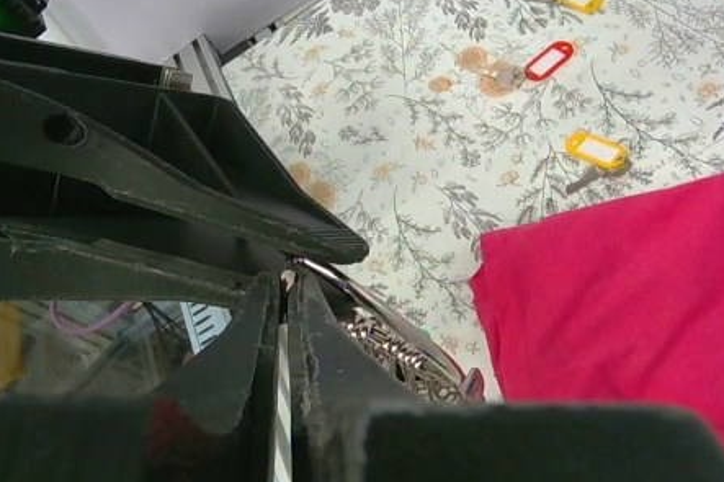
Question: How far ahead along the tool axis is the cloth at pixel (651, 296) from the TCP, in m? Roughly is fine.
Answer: 0.14 meters ahead.

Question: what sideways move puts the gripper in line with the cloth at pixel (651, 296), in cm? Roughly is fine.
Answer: 24 centimeters right.

